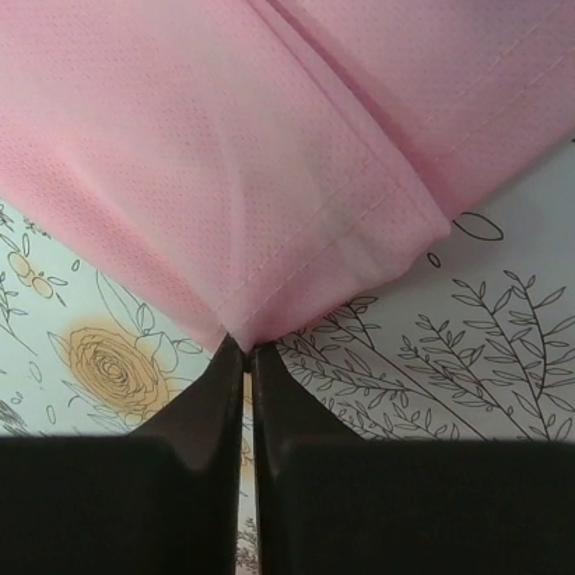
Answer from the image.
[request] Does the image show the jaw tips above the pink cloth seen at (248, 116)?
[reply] No.
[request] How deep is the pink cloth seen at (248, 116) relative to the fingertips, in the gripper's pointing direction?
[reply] About 0.013m, forward only.
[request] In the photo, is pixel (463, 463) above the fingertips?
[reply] No.
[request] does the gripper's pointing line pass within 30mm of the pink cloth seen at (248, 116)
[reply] No.
